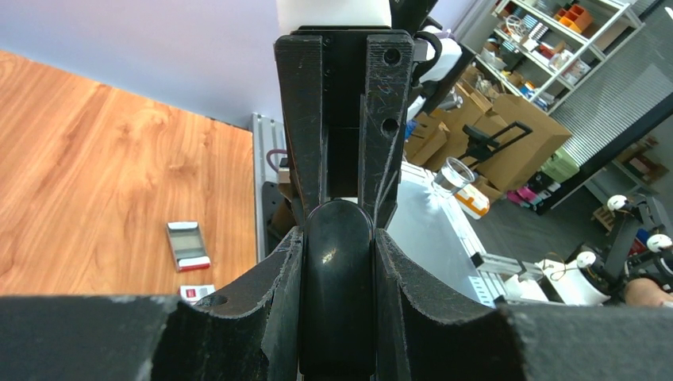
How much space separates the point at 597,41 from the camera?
351.0 centimetres

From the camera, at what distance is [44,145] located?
1.412ft

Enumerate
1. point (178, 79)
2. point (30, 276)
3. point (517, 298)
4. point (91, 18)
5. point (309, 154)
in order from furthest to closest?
point (517, 298)
point (178, 79)
point (91, 18)
point (30, 276)
point (309, 154)

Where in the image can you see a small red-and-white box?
(198, 293)

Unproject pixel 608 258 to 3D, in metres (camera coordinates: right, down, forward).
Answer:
(0.688, 0.168, 0.879)

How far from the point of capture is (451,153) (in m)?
2.796

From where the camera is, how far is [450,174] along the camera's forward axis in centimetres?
86.9

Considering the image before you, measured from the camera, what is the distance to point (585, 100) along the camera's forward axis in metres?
3.715

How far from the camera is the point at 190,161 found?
544mm

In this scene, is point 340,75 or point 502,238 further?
point 502,238

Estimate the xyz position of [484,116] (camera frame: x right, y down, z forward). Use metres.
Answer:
(1.104, -0.604, 2.665)

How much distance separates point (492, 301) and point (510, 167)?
2633 mm

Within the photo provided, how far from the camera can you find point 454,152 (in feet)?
9.094

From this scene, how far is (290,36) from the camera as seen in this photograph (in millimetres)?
162

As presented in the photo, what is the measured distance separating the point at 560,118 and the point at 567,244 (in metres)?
1.430

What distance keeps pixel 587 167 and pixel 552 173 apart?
436 millimetres

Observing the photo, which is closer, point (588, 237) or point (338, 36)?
point (338, 36)

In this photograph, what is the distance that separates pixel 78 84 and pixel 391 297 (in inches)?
25.62
